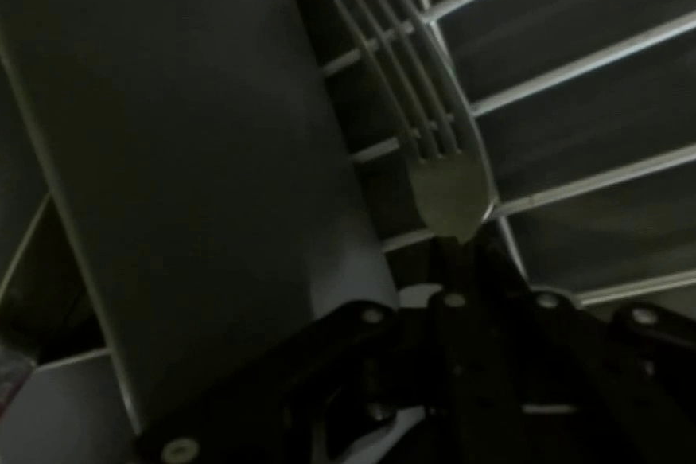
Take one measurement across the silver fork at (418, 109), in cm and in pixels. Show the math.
Real size: about 2.3 cm
Endpoints: (393, 120), (462, 93)
Size in the image = sqrt((462 - 393)^2 + (120 - 93)^2) = 74 px
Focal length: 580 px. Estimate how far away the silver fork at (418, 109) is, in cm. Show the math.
Depth = focal length * real size / size in the image = 580 * 2.3 / 74 = 18.0 cm
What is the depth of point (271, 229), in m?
0.14
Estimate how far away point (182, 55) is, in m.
0.13
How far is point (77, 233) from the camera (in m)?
0.09
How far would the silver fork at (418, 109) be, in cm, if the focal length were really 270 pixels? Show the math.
Depth = focal length * real size / size in the image = 270 * 2.3 / 74 = 8.4 cm
